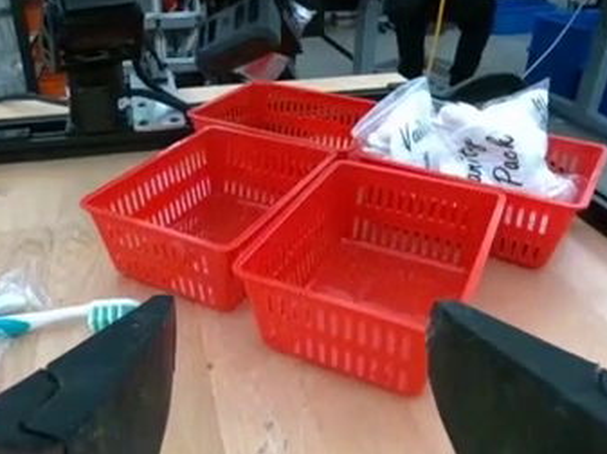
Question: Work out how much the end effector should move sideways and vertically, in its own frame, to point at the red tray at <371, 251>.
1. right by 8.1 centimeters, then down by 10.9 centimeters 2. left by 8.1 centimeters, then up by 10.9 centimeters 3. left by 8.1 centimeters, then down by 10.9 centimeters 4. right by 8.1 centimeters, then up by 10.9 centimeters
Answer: 1. right by 8.1 centimeters, then down by 10.9 centimeters

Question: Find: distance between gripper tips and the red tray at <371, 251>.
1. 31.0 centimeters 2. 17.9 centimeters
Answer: 1. 31.0 centimeters

